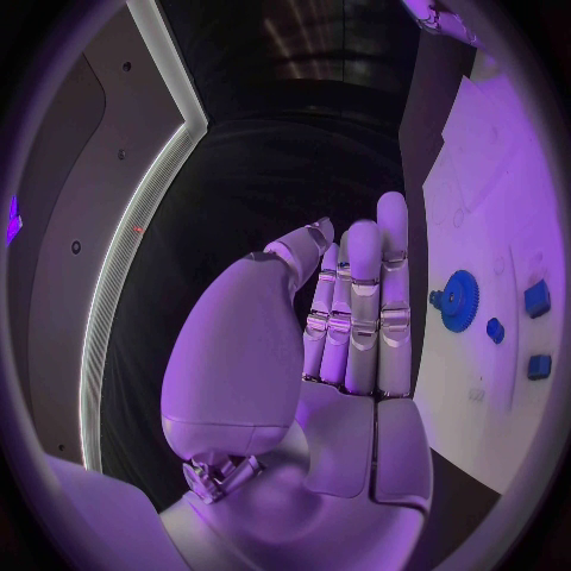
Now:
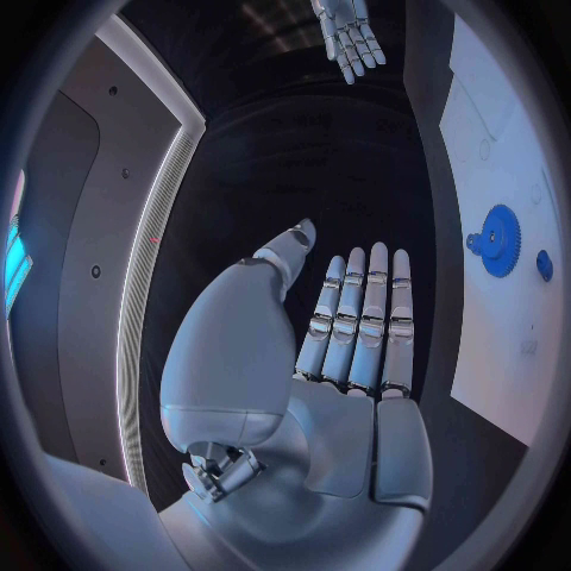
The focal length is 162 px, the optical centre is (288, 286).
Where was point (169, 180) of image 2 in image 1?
[163, 172]
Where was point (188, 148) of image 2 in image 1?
[187, 145]
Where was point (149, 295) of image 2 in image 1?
[125, 285]
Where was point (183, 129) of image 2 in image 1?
[186, 126]
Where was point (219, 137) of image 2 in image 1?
[218, 143]
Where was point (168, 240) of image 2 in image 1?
[152, 233]
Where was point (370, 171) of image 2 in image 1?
[355, 211]
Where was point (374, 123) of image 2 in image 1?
[366, 165]
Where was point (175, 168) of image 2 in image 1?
[171, 162]
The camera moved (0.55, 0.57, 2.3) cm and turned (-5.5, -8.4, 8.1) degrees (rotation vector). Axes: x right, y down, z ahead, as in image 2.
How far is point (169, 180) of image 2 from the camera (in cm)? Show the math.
In image 1: (163, 172)
Lens distortion: too large to triangulate
Depth ≈ 101.7 cm
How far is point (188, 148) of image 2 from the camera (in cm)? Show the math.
In image 1: (187, 145)
Lens distortion: too large to triangulate
Depth ≈ 108.1 cm
